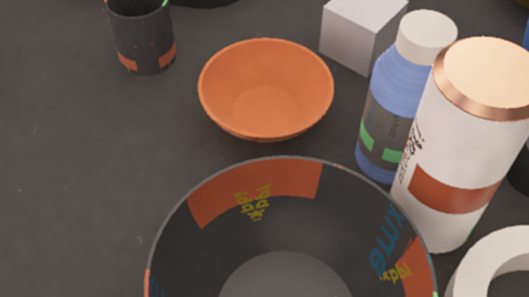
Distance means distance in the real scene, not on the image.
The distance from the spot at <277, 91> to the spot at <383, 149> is 10 cm.
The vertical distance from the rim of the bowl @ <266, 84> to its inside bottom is 3 cm.
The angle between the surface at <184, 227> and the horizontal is 74°.
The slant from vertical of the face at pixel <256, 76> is 47°.
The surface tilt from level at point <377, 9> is 0°.
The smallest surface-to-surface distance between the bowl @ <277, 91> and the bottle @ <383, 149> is 2 cm.
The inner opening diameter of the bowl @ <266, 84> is 9 cm.
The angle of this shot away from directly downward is 37°.
